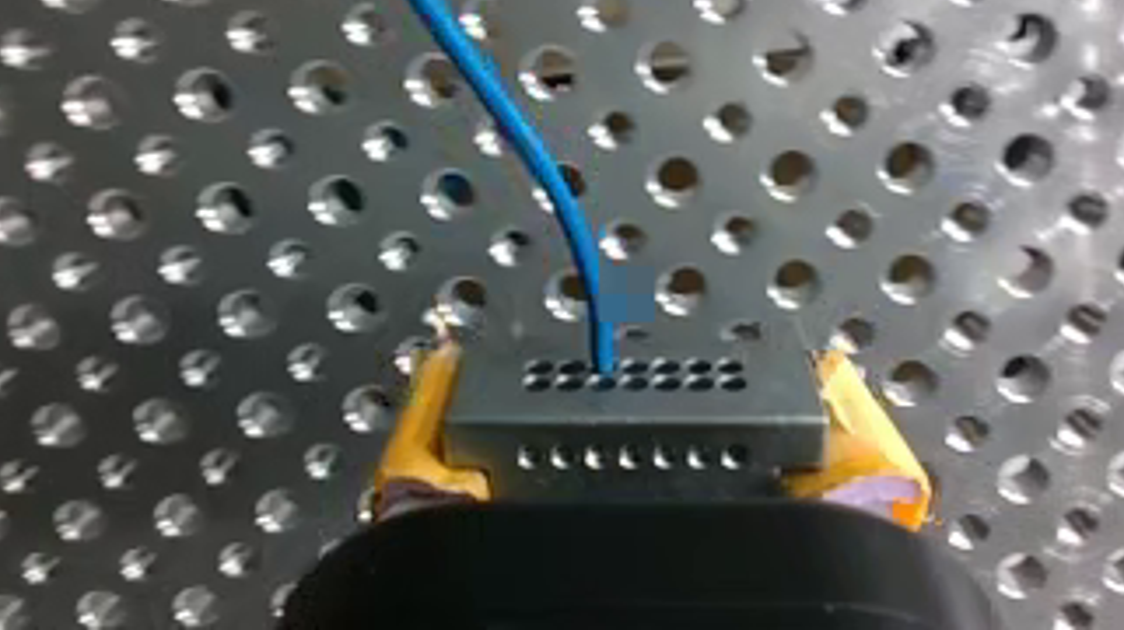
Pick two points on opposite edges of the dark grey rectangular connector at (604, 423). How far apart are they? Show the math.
True size ≈ 4.2 cm
Endpoints: (446, 423), (824, 423)
Size in pixels = 824 − 446 = 378 px
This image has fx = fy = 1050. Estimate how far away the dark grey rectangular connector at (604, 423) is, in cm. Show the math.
Distance = focal length × true size ÷ size in pixels = 1050 × 4.2 ÷ 378 = 11.7 cm
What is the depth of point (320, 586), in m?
0.08
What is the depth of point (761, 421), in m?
0.12
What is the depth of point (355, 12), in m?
0.18
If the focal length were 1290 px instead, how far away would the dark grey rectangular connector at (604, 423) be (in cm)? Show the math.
Distance = focal length × true size ÷ size in pixels = 1290 × 4.2 ÷ 378 = 14.3 cm
